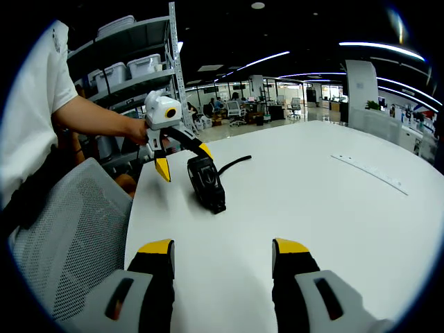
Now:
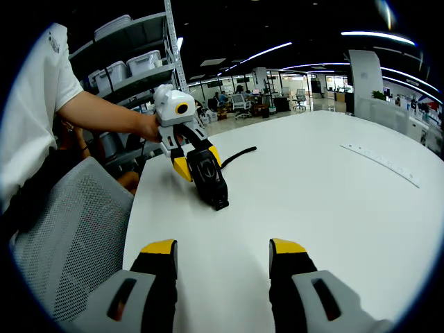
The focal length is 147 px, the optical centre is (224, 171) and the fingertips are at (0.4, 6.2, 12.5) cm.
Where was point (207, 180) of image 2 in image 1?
[206, 185]
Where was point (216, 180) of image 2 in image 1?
[215, 185]
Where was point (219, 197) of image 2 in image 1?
[217, 201]
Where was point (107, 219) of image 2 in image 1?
[106, 220]
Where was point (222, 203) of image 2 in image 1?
[220, 207]
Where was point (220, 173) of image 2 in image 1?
[218, 180]
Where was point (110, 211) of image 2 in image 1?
[110, 212]
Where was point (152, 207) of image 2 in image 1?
[151, 209]
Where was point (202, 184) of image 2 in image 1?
[202, 189]
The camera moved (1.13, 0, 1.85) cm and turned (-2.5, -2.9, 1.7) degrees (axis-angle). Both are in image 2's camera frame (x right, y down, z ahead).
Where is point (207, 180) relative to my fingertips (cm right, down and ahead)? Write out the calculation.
In image 1: (206, 185)
Lens distortion: small
Without the rotation = (206, 185) rotated by (2.5, 2.9, -1.7) degrees = (214, 179)
Disparity in x = 214 - 207 = 7 px, too small to triangulate
Depth ≈ 22.5 cm
Right of the camera = (x - centre x) × depth / focal length = (207 - 224) × 22.5 / 147 = -2.6 cm
Down from the camera = (y - centre y) × depth / focal length = (180 - 171) × 22.5 / 147 = 1.4 cm
Offset = (right, down, depth) - fingertips = (-2.6, 1.4, 22.5) - (0.4, 6.2, 12.5) = (-3.0, -4.8, 10.0) cm
If I closed now, would that point be between the fingertips? no
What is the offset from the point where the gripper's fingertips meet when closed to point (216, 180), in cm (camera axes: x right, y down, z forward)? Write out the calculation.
In image 1: (215, 185)
Lens distortion: small
Without the rotation = (215, 185) rotated by (2.5, 2.9, -1.7) degrees = (223, 179)
Disparity in x = 223 - 216 = 7 px, too small to triangulate
Depth ≈ 22.8 cm
Right of the camera = (x - centre x) × depth / focal length = (216 - 224) × 22.8 / 147 = -1.2 cm
Down from the camera = (y - centre y) × depth / focal length = (180 - 171) × 22.8 / 147 = 1.4 cm
Offset = (right, down, depth) - fingertips = (-1.2, 1.4, 22.8) - (0.4, 6.2, 12.5) = (-1.6, -4.8, 10.3) cm
If I closed now, would that point be between the fingertips? no
